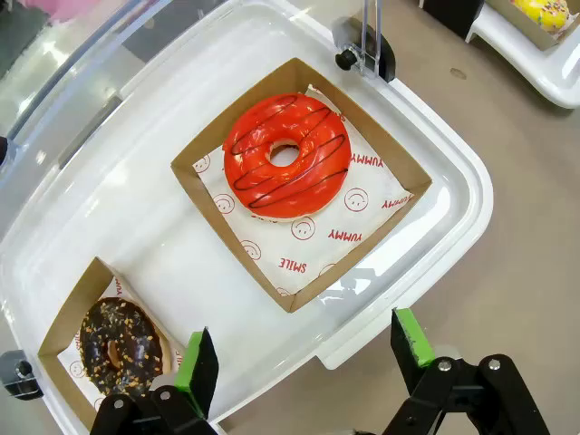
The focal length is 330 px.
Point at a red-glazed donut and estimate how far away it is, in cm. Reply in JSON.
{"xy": [294, 190], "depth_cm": 21.6}
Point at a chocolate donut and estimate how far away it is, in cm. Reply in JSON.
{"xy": [123, 348], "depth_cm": 21.4}
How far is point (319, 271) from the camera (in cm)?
23.2
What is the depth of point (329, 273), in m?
0.223
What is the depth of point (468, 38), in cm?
24.3
